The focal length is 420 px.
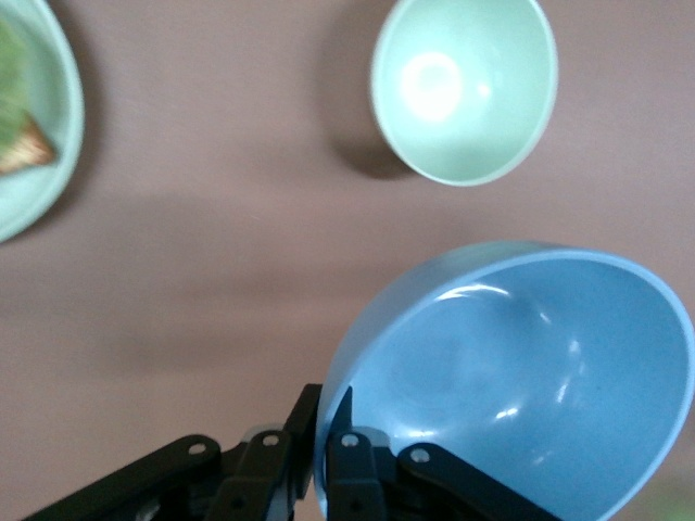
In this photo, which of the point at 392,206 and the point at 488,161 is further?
the point at 392,206

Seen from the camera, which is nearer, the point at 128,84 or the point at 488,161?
the point at 128,84

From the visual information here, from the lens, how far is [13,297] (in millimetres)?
288

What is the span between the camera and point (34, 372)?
0.31 meters

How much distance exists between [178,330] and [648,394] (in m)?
0.30

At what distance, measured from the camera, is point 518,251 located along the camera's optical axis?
0.12m

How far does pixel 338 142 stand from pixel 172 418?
0.26 meters

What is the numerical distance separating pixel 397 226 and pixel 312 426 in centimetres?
23.7

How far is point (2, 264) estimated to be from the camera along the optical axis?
0.28 m

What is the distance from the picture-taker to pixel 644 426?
5.75 inches

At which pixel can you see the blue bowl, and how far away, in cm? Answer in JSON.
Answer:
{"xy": [521, 375], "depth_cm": 17.5}

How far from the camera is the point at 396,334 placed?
0.17 metres

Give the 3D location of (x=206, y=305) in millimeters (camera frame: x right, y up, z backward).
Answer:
(-112, -31, -326)

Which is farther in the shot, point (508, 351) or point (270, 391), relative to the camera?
point (270, 391)

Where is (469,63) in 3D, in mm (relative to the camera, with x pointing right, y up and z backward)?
(90, 153, -317)

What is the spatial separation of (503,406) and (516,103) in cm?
23.6

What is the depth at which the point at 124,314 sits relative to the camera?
0.31m

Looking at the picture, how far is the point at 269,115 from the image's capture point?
0.986 feet
